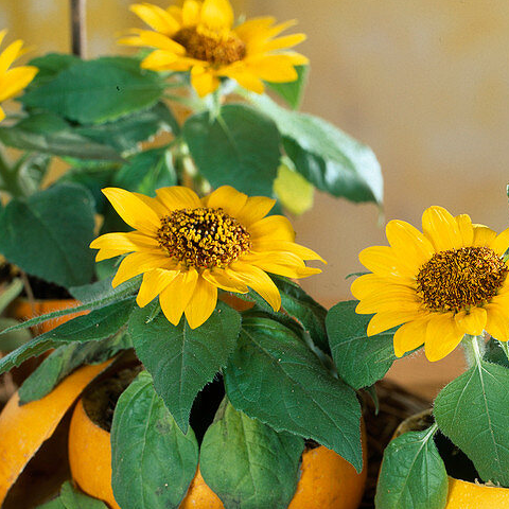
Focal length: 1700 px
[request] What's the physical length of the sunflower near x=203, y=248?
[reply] 86 mm
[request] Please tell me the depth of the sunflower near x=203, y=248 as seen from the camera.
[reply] 636 mm
